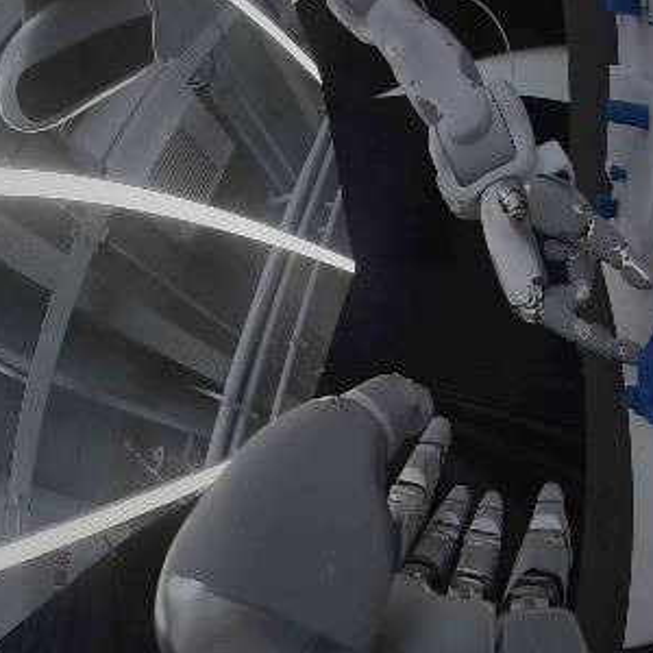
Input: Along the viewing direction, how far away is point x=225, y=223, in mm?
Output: Somewhere near 1658 mm.
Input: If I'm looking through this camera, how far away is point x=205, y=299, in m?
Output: I'd say 2.412 m.
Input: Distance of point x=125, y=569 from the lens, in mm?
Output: Point x=125, y=569 sits about 660 mm away.
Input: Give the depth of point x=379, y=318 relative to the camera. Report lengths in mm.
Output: Around 1580 mm.
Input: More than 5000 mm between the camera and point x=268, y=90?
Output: nope
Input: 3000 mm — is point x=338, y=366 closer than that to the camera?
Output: yep
